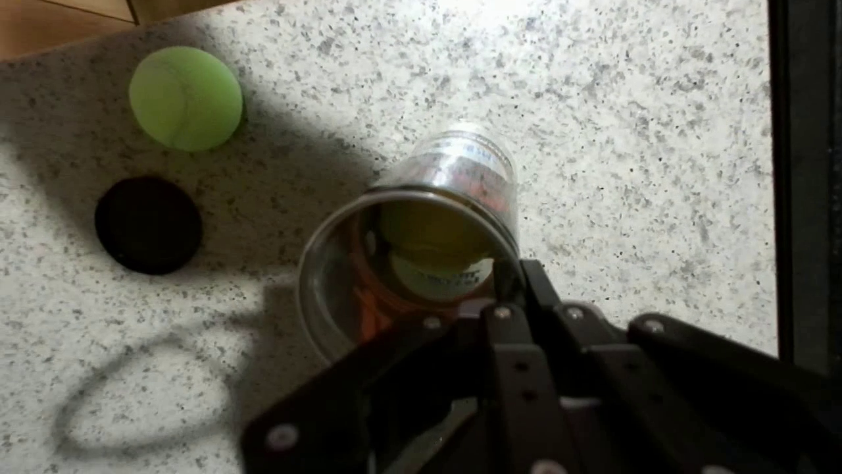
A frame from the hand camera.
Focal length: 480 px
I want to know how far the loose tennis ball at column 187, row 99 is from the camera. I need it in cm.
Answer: roughly 29.6 centimeters
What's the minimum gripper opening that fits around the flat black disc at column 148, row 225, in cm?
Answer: roughly 7.6 centimeters
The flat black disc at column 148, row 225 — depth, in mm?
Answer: roughly 371 millimeters
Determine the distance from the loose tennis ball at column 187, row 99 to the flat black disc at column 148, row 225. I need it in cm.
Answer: roughly 12.6 centimeters
